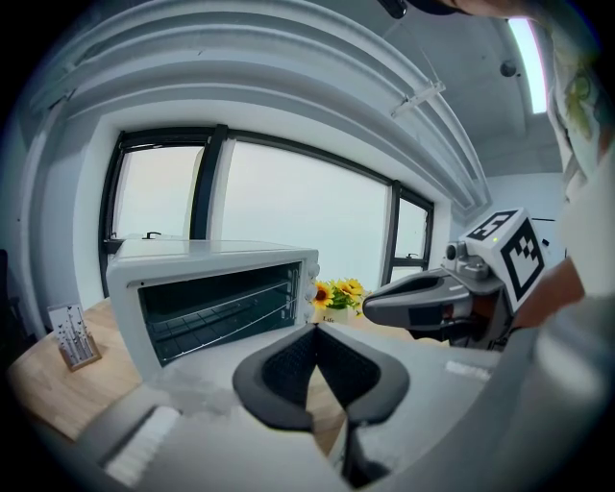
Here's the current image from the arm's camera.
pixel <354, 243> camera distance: 1.32 metres
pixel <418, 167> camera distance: 1.11 metres
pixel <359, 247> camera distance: 1.35 metres
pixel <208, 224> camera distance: 0.84 metres
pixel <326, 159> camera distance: 1.09 metres
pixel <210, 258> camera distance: 0.16 metres
